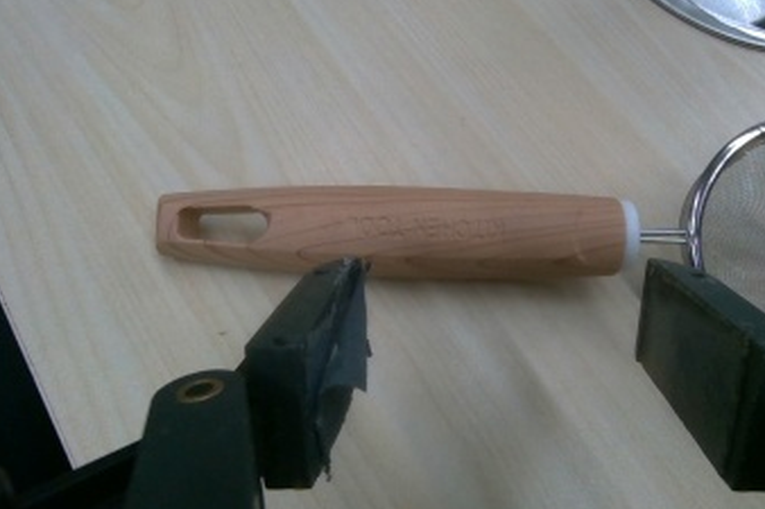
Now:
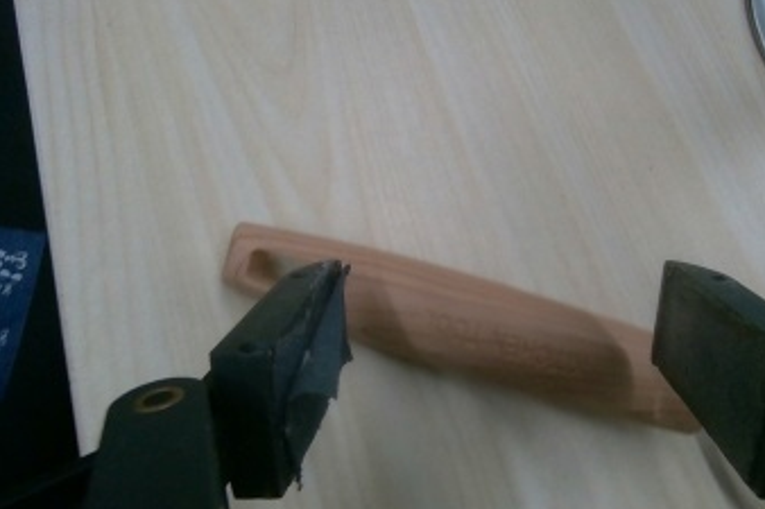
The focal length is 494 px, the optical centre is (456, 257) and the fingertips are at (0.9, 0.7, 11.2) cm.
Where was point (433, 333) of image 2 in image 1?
[361, 236]
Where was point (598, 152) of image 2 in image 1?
[486, 76]
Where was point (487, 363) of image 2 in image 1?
[417, 250]
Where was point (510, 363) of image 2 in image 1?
[436, 243]
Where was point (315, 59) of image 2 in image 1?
[203, 51]
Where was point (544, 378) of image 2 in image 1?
[472, 249]
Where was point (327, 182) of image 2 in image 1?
[238, 151]
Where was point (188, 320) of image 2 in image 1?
[135, 296]
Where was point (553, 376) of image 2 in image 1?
[478, 245]
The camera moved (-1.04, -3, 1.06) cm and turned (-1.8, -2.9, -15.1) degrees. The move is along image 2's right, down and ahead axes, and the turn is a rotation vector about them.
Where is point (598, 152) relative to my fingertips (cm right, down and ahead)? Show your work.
Same point in image 1: (486, 76)
Lens distortion: small
With the camera's turn undone = (486, 76) rotated by (1.8, 2.9, 15.1) degrees = (561, 75)
Parallax in y = 75 − 152 = -77 px
Pixels from centre = 75 − 257 = -182 px
Depth = (focal length × move down − pixels from centre × move ahead) / parallax = (494 × (-3) − (-182) × 1.06) / (-77) = (-1482 − (-192.92)) / (-77) = -1289.08 / (-77) = 16.7 cm
Right of the camera = (x − centre x) × depth / focal length = (598 − 456) × 16.7 / 494 = 4.8 cm
Down from the camera = (y − centre y) × depth / focal length = (152 − 257) × 16.7 / 494 = -3.5 cm
From the fingertips = (right, down, depth) − fingertips = (4.8, -3.5, 16.7) − (0.9, 0.7, 11.2) = (3.9, -4.2, 5.5) cm
Is that point where the fingertips would close? no
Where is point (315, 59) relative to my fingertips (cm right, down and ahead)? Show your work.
Same point in image 1: (203, 51)
Lens distortion: small
With the camera's turn undone = (203, 51) rotated by (1.8, 2.9, 15.1) degrees = (293, -18)
Parallax in y = -18 − 59 = -77 px
Pixels from centre = -18 − 257 = -275 px
Depth = (focal length × move down − pixels from centre × move ahead) / parallax = (494 × (-3) − (-275) × 1.06) / (-77) = (-1482 − (-291.5)) / (-77) = -1190.5 / (-77) = 15.5 cm
Right of the camera = (x − centre x) × depth / focal length = (315 − 456) × 15.5 / 494 = -4.4 cm
Down from the camera = (y − centre y) × depth / focal length = (59 − 257) × 15.5 / 494 = -6.2 cm
From the fingertips = (right, down, depth) − fingertips = (-4.4, -6.2, 15.5) − (0.9, 0.7, 11.2) = (-5.3, -6.9, 4.3) cm
Is that point where the fingertips would close? no
